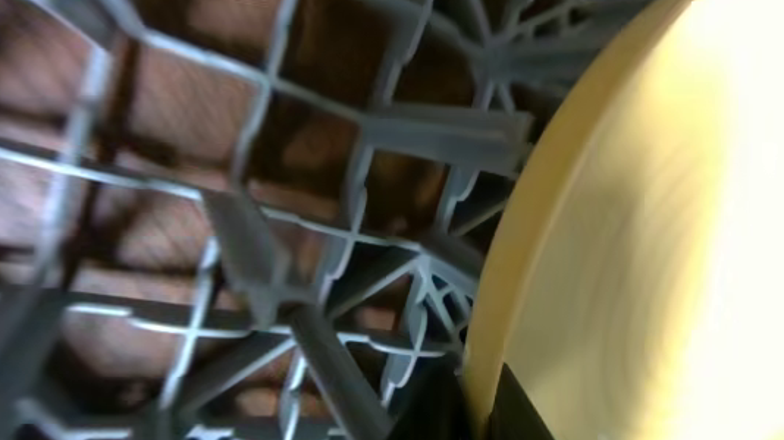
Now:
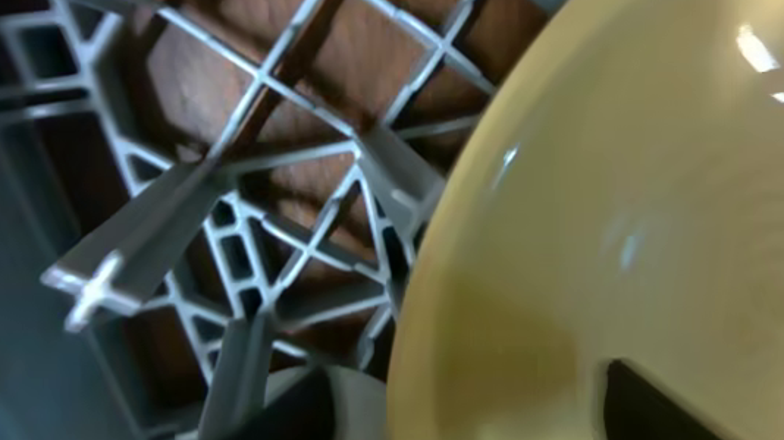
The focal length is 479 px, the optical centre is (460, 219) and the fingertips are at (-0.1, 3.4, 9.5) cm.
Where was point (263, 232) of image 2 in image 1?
out of view
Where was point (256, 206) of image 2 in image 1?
[221, 426]
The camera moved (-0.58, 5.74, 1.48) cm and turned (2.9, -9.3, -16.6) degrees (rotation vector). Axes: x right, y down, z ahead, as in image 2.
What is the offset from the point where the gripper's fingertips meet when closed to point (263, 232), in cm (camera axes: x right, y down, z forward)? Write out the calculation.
Same point in image 1: out of view, so can't triangulate
Estimated depth ≈ 15.1 cm
Right of the camera = (x − centre x) × depth ÷ focal length = (263 − 460) × 15.1 ÷ 479 = -6.2 cm
Down from the camera = (y − centre y) × depth ÷ focal length = (232 − 219) × 15.1 ÷ 479 = 0.4 cm
From the fingertips = (right, down, depth) − fingertips = (-6.2, 0.4, 15.1) − (-0.1, 3.4, 9.5) = (-6.1, -3.0, 5.6) cm
Would closing now pinch that exact spot? no
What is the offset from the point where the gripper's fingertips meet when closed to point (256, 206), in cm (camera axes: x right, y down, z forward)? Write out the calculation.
Same point in image 1: (221, 426)
Lens distortion: small
Corrected for the turn = (221, 426) rotated by (-2.9, 9.3, 16.6) degrees = (259, 376)
Disparity in y = 376 − 206 = 170 px
Pixels from centre = 376 − 219 = 157 px
Depth = (focal length × move down − pixels from centre × move ahead) ÷ disparity = (479 × 5.74 − 157 × 1.48) ÷ 170 = (2749.46 − 232.36) ÷ 170 = 2517.1 ÷ 170 = 14.8 cm
Right of the camera = (x − centre x) × depth ÷ focal length = (256 − 460) × 14.8 ÷ 479 = -6.3 cm
Down from the camera = (y − centre y) × depth ÷ focal length = (206 − 219) × 14.8 ÷ 479 = -0.4 cm
From the fingertips = (right, down, depth) − fingertips = (-6.3, -0.4, 14.8) − (-0.1, 3.4, 9.5) = (-6.2, -3.8, 5.3) cm
Would closing now pinch that exact spot? no
